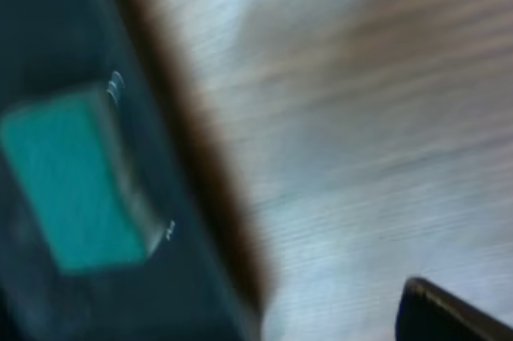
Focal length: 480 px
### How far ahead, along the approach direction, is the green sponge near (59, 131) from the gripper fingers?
0.140 metres

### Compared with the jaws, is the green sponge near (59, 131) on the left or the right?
Left

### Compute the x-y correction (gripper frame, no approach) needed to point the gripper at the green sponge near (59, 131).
Left 0.063 metres, then down 0.028 metres

